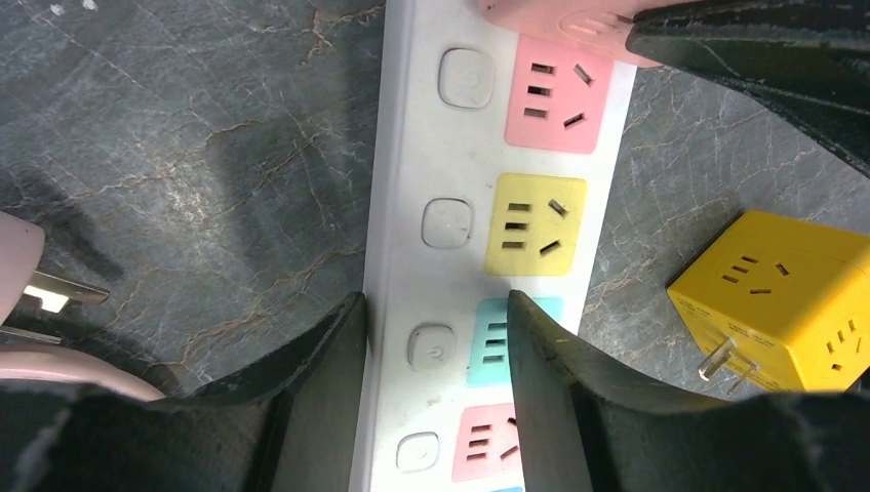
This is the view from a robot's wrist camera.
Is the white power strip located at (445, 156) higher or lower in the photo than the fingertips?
The white power strip located at (445, 156) is higher in the photo.
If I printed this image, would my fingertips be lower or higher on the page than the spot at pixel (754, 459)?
In the image, the fingertips appear higher than the spot at pixel (754, 459).
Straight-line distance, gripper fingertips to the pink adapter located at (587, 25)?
Looks like 9.2 centimetres.
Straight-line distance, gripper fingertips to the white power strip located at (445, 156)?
Looks like 5.0 centimetres.
